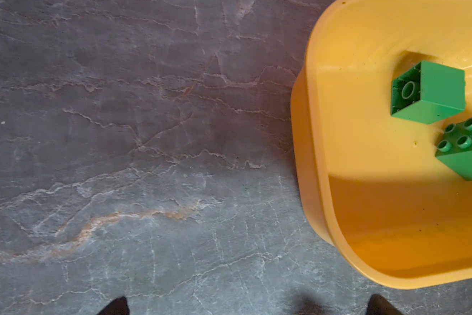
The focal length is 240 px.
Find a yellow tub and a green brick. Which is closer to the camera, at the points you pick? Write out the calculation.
Yellow tub: at (423, 228), depth ≈ 20.3 cm
Green brick: at (427, 91), depth ≈ 18.1 cm
Depths: 18.1 < 20.3
Closer: green brick
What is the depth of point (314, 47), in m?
0.135
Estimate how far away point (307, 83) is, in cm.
13.3
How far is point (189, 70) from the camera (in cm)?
19.2
